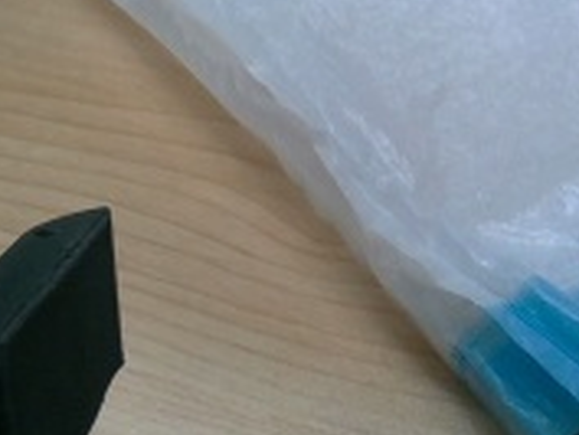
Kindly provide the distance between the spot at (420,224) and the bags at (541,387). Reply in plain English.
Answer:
Around 46 mm, point to point.
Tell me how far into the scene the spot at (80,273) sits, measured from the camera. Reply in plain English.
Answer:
That's 86 mm.
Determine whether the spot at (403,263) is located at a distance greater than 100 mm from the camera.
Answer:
yes
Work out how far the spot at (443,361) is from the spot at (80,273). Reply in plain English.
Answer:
Roughly 91 mm.
